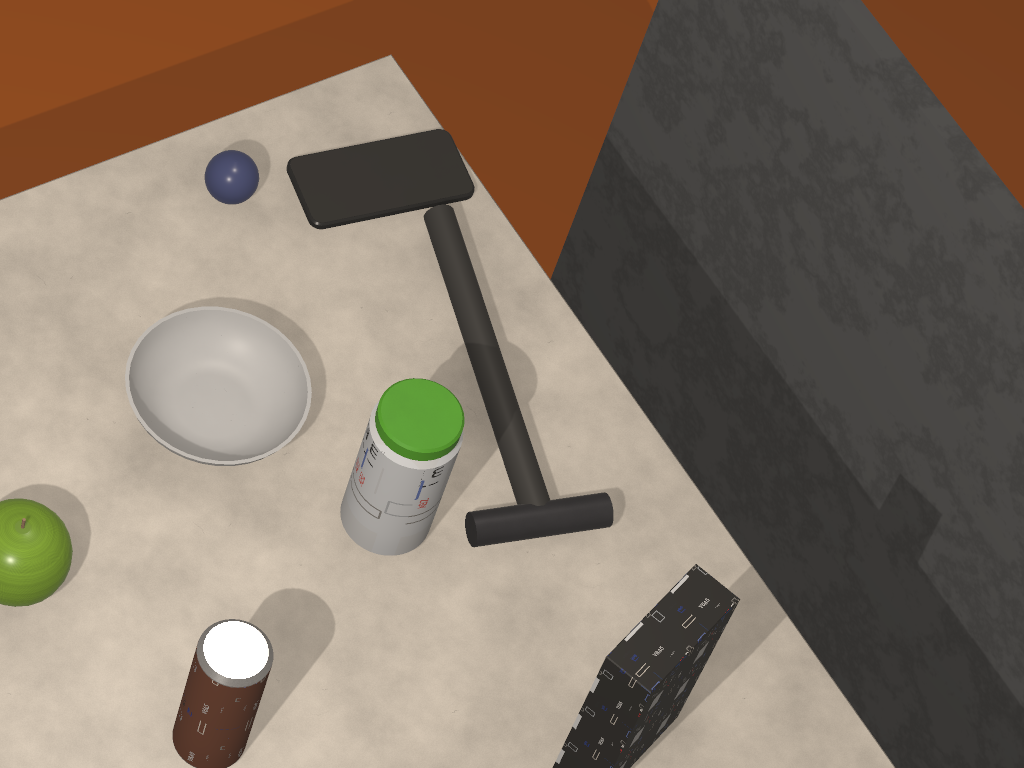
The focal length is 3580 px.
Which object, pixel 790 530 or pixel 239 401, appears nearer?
pixel 239 401

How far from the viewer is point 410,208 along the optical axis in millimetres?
2845

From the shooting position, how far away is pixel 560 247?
3632 millimetres

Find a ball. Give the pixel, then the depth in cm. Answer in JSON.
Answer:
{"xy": [231, 177], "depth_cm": 278.4}

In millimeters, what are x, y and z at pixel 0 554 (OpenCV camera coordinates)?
(-361, 120, 2527)

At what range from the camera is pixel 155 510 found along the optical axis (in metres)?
2.650

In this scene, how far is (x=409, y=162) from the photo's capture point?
286.7 centimetres

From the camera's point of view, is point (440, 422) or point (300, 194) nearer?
point (440, 422)

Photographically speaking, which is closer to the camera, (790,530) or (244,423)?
(244,423)

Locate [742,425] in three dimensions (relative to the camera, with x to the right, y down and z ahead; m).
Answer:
(0.212, 0.038, 3.293)

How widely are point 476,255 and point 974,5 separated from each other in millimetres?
1258

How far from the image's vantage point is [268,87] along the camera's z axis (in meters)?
3.664

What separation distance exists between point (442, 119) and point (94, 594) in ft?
3.912

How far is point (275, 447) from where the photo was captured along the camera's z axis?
266.8cm

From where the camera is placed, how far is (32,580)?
253.3 centimetres

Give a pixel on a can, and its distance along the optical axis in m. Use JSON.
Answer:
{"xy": [222, 694], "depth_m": 2.445}

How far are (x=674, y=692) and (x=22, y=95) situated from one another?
1.316 meters

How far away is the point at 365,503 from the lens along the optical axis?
2.621m

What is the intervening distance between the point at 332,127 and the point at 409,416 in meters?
0.399
